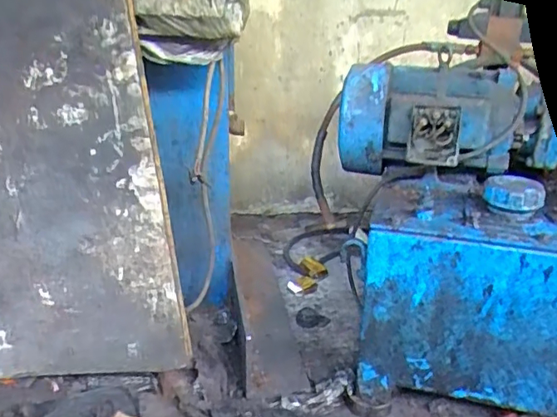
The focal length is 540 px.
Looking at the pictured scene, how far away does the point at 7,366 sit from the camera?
0.84m

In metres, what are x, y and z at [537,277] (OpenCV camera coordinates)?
(0.341, 0.092, 0.715)

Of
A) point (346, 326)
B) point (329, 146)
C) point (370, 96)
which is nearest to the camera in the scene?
point (370, 96)

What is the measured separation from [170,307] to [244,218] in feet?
2.66

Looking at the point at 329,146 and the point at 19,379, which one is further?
the point at 329,146

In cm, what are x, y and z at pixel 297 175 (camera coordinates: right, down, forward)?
(5.5, -9.7, 159.4)

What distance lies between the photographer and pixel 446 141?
847 millimetres

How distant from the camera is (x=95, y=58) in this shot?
0.81 metres

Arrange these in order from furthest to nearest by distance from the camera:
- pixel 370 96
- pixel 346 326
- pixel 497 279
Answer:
pixel 346 326 > pixel 370 96 > pixel 497 279

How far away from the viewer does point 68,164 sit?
0.80 metres

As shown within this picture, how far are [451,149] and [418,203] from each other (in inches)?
4.26

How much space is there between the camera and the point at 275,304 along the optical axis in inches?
44.72

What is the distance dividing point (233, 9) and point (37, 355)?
62.4 centimetres

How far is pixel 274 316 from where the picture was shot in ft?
3.55

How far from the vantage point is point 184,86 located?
944mm

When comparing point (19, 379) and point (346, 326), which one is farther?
point (346, 326)

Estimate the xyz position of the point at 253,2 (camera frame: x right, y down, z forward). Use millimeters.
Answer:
(-71, -579, 1526)

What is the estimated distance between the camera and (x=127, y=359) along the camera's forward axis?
808 mm

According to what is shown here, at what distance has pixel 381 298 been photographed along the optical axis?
0.79 m

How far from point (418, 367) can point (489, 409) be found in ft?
0.41

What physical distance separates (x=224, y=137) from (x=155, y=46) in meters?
0.22

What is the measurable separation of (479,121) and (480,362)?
366 millimetres
